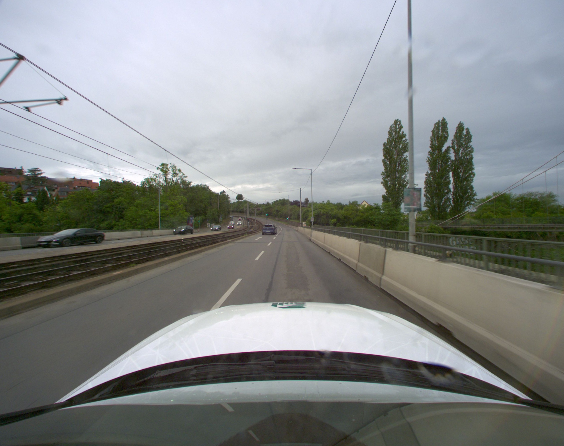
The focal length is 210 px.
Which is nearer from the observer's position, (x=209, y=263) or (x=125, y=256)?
(x=209, y=263)

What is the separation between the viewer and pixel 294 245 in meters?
14.0

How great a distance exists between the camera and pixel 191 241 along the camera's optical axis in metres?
18.7

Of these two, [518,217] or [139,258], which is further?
[518,217]

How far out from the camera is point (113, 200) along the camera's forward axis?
46541 mm

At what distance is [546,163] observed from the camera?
114ft

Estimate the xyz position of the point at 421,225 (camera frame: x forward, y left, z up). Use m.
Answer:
(44.47, -28.64, -0.82)

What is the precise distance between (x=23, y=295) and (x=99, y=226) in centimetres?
5003

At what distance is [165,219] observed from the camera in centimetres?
4249

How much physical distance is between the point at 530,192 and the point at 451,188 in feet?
97.2

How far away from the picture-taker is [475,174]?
4936 cm

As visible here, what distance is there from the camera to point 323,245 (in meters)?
12.5

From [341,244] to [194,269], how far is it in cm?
569

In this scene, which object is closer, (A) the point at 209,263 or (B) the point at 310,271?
(B) the point at 310,271

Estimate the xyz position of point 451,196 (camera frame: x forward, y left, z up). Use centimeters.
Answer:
(4946, -3885, 594)

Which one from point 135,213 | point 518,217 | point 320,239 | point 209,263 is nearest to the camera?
point 209,263

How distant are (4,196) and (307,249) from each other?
7307cm

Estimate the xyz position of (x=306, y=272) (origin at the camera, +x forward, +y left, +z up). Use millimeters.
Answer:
(6434, -642, -1515)

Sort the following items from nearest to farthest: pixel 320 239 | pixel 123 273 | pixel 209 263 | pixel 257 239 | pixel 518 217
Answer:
pixel 123 273 → pixel 209 263 → pixel 320 239 → pixel 257 239 → pixel 518 217

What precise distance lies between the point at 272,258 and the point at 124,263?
19.1 feet

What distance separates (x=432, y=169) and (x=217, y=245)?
189ft

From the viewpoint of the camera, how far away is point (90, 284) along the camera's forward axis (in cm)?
507

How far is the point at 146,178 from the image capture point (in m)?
55.0
